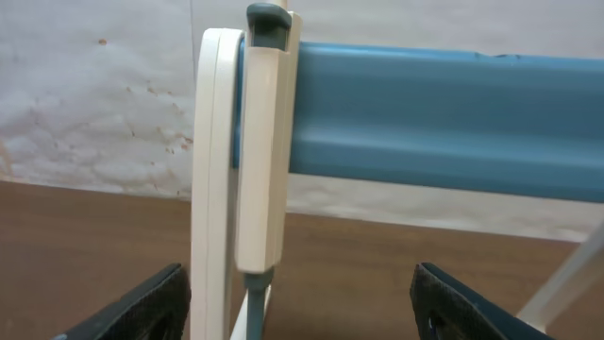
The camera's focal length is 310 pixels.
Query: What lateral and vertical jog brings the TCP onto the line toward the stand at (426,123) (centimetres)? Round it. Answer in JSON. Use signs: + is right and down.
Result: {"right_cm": 6, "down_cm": -2}
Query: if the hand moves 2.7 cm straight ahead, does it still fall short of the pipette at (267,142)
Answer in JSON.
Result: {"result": true}
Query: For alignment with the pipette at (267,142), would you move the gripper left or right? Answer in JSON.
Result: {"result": "left"}
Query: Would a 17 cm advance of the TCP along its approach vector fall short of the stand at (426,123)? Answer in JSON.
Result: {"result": false}
